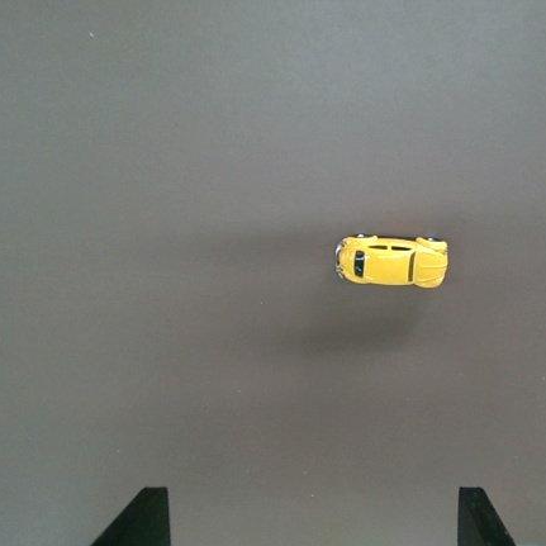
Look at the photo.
(1) How long is the yellow beetle car near (383, 260) from one end to the other?
Solution: Approx. 10.7 cm.
(2) I'd like to know the width of the yellow beetle car near (383, 260).
Solution: Approx. 4.6 cm.
(3) Find the depth of the yellow beetle car near (383, 260).
Solution: Approx. 46.5 cm.
